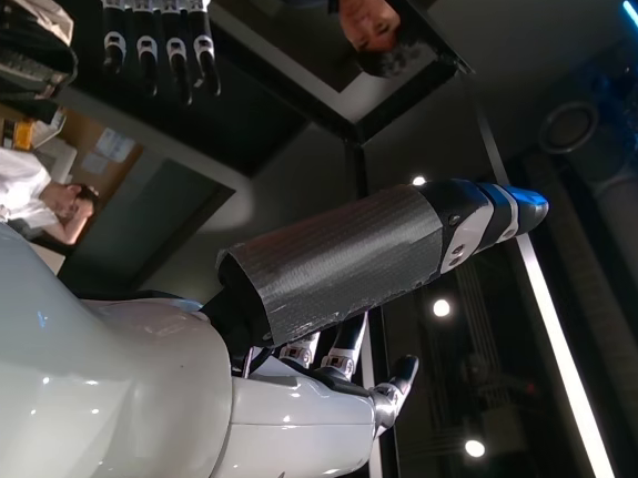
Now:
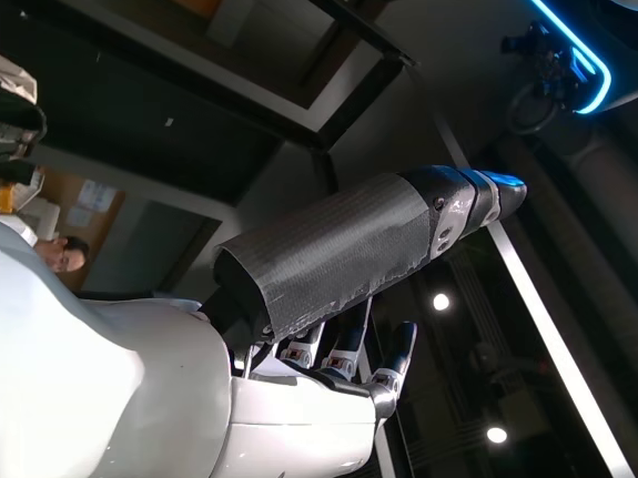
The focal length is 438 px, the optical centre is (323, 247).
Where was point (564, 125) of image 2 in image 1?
[595, 151]
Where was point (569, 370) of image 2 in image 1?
[586, 424]
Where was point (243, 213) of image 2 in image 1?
[259, 186]
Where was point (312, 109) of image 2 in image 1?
[345, 93]
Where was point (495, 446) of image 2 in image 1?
[471, 458]
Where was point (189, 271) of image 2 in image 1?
[197, 233]
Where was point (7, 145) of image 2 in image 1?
[34, 83]
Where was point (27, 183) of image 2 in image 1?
[48, 122]
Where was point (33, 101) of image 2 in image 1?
[67, 42]
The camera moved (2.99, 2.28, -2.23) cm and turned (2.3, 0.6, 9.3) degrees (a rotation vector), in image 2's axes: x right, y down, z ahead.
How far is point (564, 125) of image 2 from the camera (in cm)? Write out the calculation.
Same point in image 1: (595, 151)
Lens distortion: small
Without the rotation = (595, 151) rotated by (-2.3, -0.6, -9.3) degrees = (569, 128)
Shift in x = 569 - 564 = 5 px, too small to triangulate
Depth ≈ 305.4 cm
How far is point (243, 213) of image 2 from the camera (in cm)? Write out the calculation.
Same point in image 1: (259, 186)
Lens distortion: small
Without the rotation = (259, 186) rotated by (-2.3, -0.6, -9.3) degrees = (247, 215)
Shift in x = 247 - 243 = 4 px, too small to triangulate
Depth ≈ 403.3 cm
